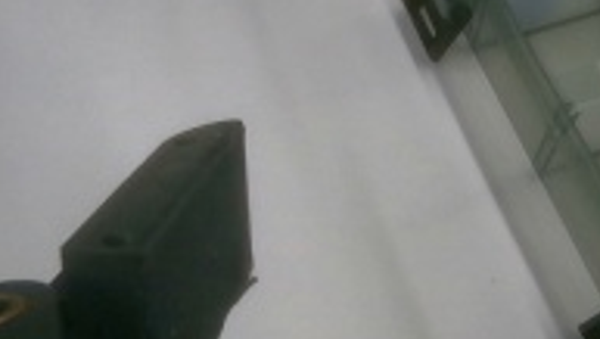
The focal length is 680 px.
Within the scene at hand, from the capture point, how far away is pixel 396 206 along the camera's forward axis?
0.199 meters

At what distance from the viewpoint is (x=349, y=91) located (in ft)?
0.705

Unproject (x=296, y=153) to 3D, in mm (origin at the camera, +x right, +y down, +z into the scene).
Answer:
(0, -5, 208)

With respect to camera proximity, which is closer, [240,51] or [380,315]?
[380,315]

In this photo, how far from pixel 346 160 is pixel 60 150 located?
8.5cm

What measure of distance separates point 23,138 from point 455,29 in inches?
5.27

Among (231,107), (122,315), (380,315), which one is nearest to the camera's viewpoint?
(122,315)

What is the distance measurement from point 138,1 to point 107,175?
2.50 inches

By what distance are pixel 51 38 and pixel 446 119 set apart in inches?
5.13

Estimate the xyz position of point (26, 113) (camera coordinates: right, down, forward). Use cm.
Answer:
(-8.2, -1.8, 21.9)

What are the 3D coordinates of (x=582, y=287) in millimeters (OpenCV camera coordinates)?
(80, 34, 185)

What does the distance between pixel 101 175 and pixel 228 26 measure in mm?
63

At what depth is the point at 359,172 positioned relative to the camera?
0.669 feet

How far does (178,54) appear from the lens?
0.225 metres

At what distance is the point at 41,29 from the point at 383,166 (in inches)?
4.76

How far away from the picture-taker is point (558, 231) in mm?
192

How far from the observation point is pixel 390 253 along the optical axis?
19.3 cm

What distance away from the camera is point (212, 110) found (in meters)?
0.216

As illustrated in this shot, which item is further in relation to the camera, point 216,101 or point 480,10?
point 216,101

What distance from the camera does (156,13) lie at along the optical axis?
0.232 meters

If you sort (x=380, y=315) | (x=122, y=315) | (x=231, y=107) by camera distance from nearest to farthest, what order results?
(x=122, y=315) → (x=380, y=315) → (x=231, y=107)

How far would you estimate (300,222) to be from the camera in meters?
0.199
